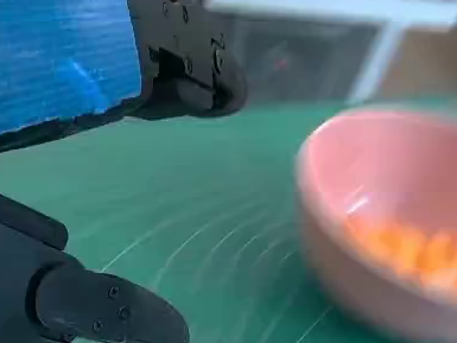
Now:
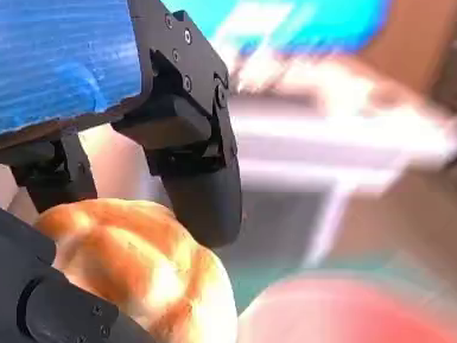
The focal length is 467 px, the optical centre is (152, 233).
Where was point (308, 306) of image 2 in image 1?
[378, 135]
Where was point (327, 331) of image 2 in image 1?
[393, 161]
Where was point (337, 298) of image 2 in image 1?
[409, 128]
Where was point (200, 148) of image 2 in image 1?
moved
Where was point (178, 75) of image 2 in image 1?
on the gripper
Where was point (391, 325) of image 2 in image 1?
out of view
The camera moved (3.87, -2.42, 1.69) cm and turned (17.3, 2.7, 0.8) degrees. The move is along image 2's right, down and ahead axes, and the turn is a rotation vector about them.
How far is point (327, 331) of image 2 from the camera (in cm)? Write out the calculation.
In image 1: (393, 161)
Lens distortion: small
Without the rotation = (393, 161) rotated by (-17.3, -2.7, -0.8) degrees = (365, 300)
Parallax in x = 365 - 327 = 38 px
Pixels from centre = 365 - 152 = 213 px
Depth = (focal length × move right - pixels from centre × move ahead) / parallax = (467 × 3.87 - 213 × 1.69) / 38 = (1807.29 - 359.97) / 38 = 1447.32 / 38 = 38.1 cm
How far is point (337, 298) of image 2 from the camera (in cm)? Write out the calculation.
In image 1: (409, 128)
Lens distortion: small
Without the rotation = (409, 128) rotated by (-17.3, -2.7, -0.8) degrees = (375, 268)
Parallax in x = 375 - 337 = 38 px
Pixels from centre = 375 - 152 = 223 px
Depth = (focal length × move right - pixels from centre × move ahead) / parallax = (467 × 3.87 - 223 × 1.69) / 38 = (1807.29 - 376.87) / 38 = 1430.42 / 38 = 37.6 cm
